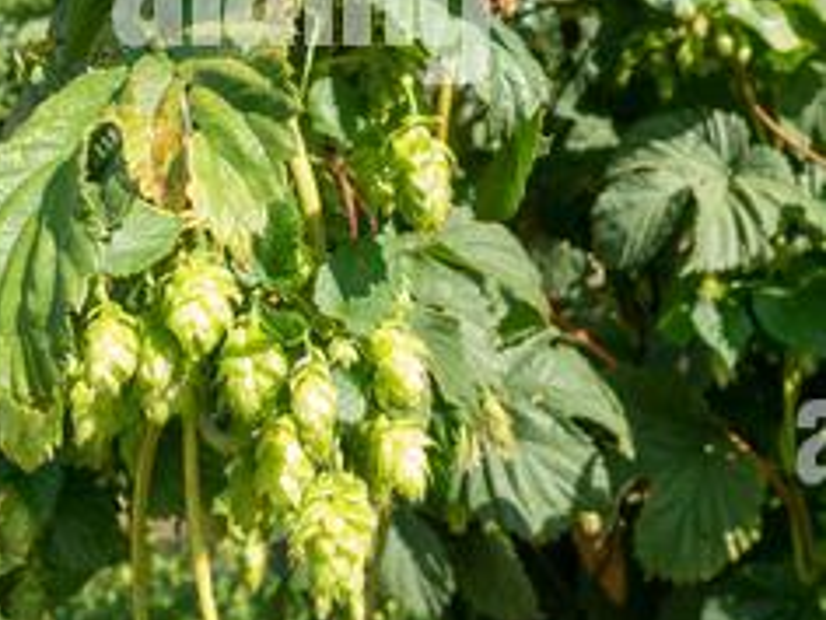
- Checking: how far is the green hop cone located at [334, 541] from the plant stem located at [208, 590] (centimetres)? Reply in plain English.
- The straight-line distance between the green hop cone located at [334, 541] and the plant stem located at [208, 590] is 7 cm.
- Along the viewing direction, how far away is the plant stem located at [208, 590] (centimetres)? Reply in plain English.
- The range from the camera to the plant stem located at [208, 590] is 74 cm.
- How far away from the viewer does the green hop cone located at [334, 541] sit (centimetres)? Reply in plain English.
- From the viewpoint of this photo, the green hop cone located at [334, 541] is 69 cm away.
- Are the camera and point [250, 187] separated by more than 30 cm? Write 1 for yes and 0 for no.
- 1
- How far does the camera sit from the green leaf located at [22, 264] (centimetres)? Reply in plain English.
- The green leaf located at [22, 264] sits 71 cm from the camera.
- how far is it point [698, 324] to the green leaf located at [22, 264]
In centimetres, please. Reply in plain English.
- The real-world distance between point [698, 324] and the green leaf located at [22, 264] is approximately 45 cm.
